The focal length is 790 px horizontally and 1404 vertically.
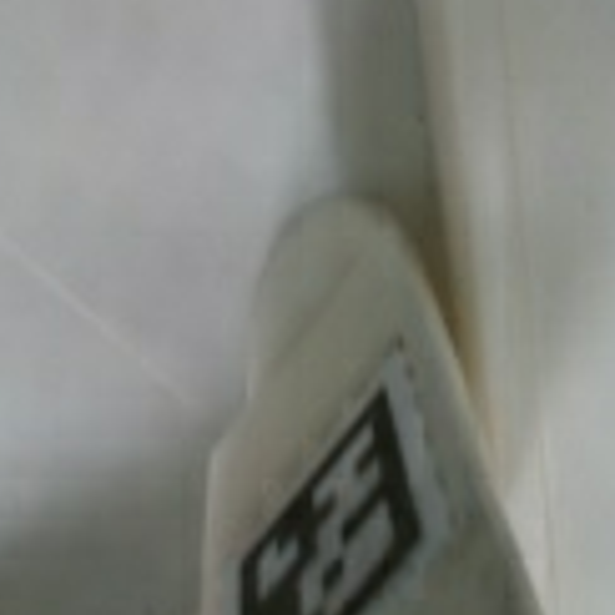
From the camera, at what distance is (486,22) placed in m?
0.104

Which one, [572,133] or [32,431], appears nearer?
[572,133]

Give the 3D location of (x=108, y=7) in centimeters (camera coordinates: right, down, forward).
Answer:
(-3.1, -2.6, 12.6)

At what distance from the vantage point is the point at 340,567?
0.077 metres

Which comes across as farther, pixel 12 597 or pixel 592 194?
pixel 12 597

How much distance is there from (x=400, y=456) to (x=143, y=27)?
0.067 meters

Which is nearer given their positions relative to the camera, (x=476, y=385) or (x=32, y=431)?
(x=476, y=385)

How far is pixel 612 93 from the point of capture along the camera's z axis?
0.350ft

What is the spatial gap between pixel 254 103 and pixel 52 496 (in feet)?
0.174

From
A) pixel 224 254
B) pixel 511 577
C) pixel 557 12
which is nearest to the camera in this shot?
pixel 511 577

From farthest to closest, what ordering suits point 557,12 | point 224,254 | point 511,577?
point 224,254 > point 557,12 > point 511,577

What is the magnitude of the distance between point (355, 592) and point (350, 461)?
0.014 meters

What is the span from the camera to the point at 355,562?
0.075m

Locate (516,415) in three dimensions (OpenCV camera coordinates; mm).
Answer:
(30, 9, 115)

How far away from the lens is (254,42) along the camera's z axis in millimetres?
128

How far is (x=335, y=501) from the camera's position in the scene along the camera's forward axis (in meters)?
0.084

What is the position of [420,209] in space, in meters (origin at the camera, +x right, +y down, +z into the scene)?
(0.019, -0.009, 0.135)

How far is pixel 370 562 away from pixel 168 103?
7.0cm

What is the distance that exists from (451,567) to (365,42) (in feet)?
0.239

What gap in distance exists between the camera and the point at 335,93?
13.0 centimetres

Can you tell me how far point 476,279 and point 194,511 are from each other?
0.058 metres

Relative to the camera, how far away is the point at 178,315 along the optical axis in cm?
13.5

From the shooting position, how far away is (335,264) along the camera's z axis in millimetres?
117
